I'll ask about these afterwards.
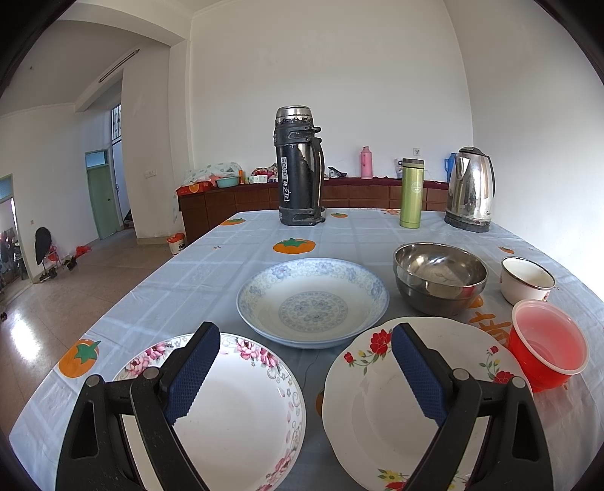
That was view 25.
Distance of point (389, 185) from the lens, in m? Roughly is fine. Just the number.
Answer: 2.1
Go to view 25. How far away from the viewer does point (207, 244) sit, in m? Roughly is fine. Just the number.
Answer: 0.5
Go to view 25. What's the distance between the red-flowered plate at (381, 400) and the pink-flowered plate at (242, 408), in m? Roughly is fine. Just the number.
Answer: 0.1
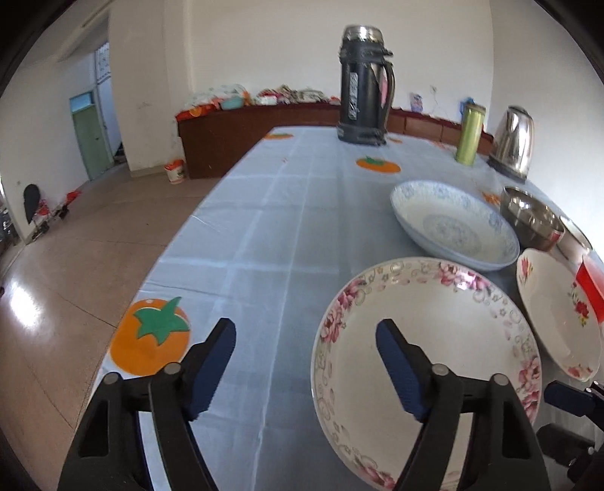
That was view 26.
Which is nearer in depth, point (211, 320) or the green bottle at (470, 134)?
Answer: point (211, 320)
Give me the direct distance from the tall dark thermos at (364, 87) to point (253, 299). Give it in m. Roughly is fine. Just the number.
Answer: 0.5
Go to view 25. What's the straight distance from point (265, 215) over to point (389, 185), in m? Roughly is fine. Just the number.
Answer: 1.8
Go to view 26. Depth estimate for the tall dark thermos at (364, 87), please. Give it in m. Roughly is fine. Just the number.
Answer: 0.4
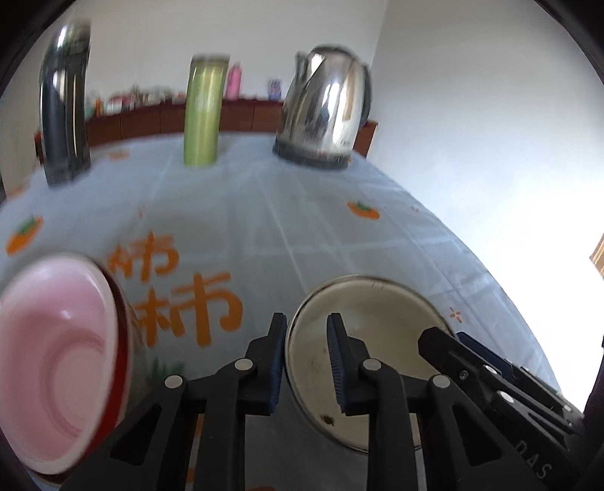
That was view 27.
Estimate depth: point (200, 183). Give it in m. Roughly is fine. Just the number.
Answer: 0.3
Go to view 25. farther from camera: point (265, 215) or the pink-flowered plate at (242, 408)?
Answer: point (265, 215)
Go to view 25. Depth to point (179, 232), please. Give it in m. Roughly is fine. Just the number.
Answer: 3.1
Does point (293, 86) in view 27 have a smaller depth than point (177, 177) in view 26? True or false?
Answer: True.
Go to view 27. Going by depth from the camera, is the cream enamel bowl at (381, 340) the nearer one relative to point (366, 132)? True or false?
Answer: True.
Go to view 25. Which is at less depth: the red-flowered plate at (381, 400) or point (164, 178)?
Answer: red-flowered plate at (381, 400)
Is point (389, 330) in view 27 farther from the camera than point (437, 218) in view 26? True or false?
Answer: False.
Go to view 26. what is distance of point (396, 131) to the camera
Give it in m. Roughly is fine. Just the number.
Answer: 1.9
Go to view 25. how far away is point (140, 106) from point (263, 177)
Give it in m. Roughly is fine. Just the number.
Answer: 2.6
